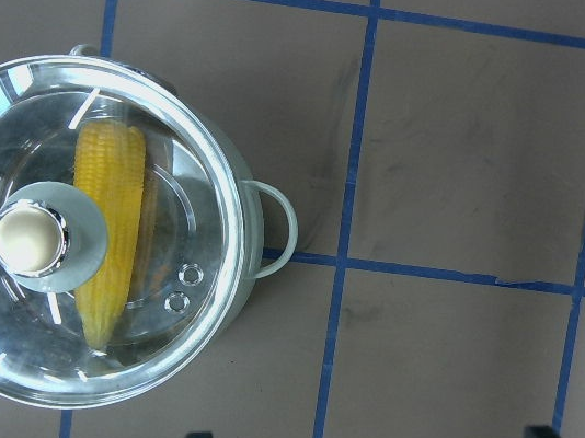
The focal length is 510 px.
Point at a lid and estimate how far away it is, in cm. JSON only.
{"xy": [72, 243], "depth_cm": 29.7}
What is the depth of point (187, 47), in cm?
46.8
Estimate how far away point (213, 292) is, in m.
0.36
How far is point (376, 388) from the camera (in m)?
0.50
